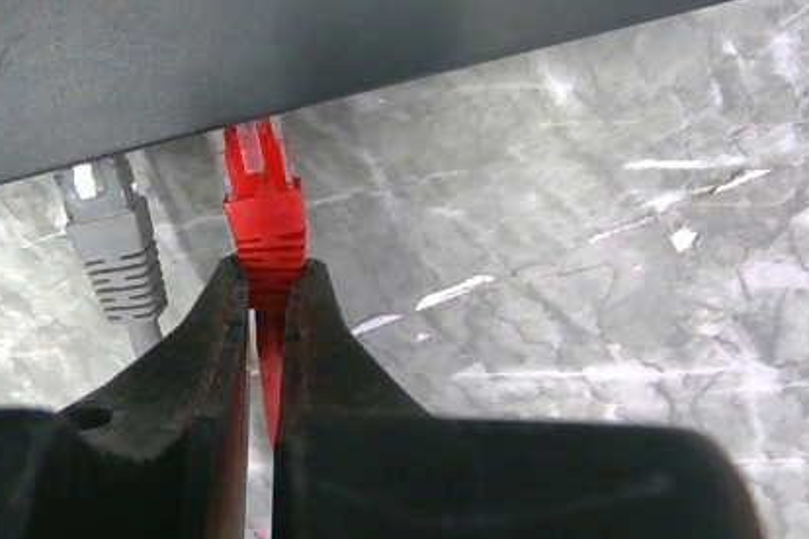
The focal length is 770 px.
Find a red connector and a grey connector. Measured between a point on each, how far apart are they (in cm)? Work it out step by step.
Red connector: pixel (266, 213), depth ≈ 12.9 cm
Grey connector: pixel (110, 215), depth ≈ 13.3 cm
Difference in the image plane ≈ 2.7 cm
Depth difference = 13.3 − 12.9 = 0.4 cm
Total distance = √(difference in the image plane² + depth difference²) = √(2.7² + 0.4²) = 2.7 cm
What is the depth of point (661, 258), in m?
0.17
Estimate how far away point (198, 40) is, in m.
0.11
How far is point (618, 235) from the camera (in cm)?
16.8
